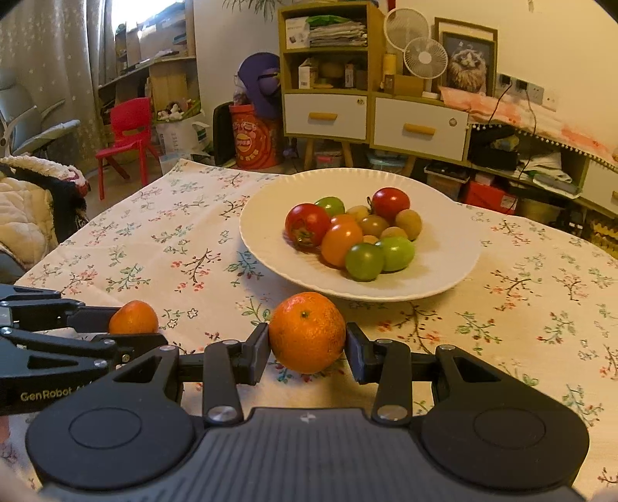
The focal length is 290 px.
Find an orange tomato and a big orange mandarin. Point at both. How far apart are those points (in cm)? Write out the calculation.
Orange tomato: pixel (342, 236), depth ≈ 22.0 cm
Big orange mandarin: pixel (308, 326), depth ≈ 12.3 cm
Difference in the image plane ≈ 5.5 cm
Depth difference = 22.0 - 12.3 = 9.7 cm
Total distance = sqrt(difference in the image plane^2 + depth difference^2) = sqrt(5.5^2 + 9.7^2) = 11.2 cm
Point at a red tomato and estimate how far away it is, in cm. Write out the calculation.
Pixel: (308, 222)
Edges: (285, 225), (330, 225)
Apparent size = 330 - 285 = 45 px
Real size ≈ 3.7 cm
Distance = focal length * real size / apparent size = 290 * 3.7 / 45 = 23.8 cm
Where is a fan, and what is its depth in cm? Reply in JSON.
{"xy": [425, 58], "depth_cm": 86.2}
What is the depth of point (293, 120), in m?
1.141
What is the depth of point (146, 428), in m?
0.045
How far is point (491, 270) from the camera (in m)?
0.237
